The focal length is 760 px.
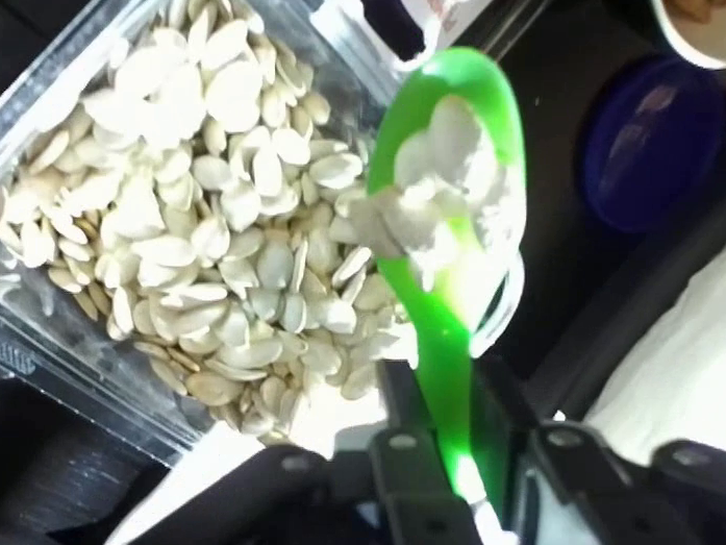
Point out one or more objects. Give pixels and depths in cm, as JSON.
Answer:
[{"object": "seed tray", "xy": [104, 397], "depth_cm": 23.8}, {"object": "green spoon", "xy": [433, 322], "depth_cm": 15.5}]

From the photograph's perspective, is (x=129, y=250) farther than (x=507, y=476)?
Yes

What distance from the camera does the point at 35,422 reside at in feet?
0.954

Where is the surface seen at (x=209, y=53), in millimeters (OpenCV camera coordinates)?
(-45, -64, 226)

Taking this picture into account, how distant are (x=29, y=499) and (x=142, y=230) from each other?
0.442 feet

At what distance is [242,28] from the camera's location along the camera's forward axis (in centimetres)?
22.6

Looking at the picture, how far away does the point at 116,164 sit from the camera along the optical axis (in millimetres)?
233

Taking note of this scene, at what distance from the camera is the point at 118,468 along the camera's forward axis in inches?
12.39

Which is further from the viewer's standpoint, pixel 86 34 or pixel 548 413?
pixel 548 413

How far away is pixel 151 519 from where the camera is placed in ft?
1.056

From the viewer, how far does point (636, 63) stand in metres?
0.381

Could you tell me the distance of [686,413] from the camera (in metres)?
0.358

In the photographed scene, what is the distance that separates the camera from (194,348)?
26.8cm

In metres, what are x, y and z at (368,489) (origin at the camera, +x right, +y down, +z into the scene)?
(0.001, 0.034, 0.120)

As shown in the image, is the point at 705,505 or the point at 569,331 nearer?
the point at 705,505

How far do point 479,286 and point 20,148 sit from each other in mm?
139

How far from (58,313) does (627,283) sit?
0.274 meters

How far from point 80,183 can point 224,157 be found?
0.047m
